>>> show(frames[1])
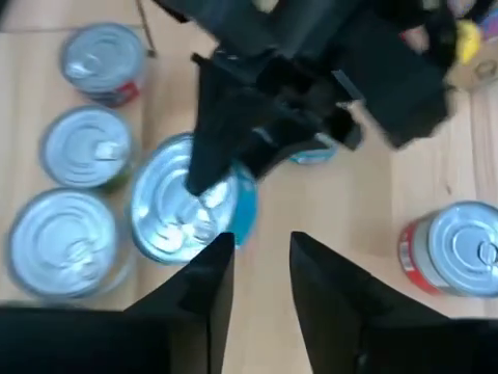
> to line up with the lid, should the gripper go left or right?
right
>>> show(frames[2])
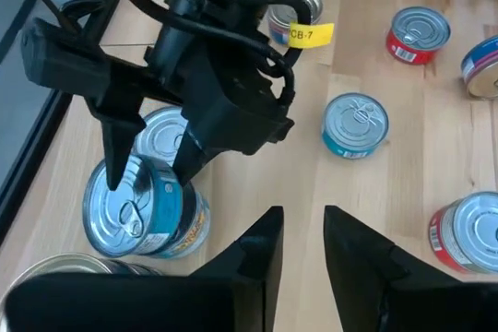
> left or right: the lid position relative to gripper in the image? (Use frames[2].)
left
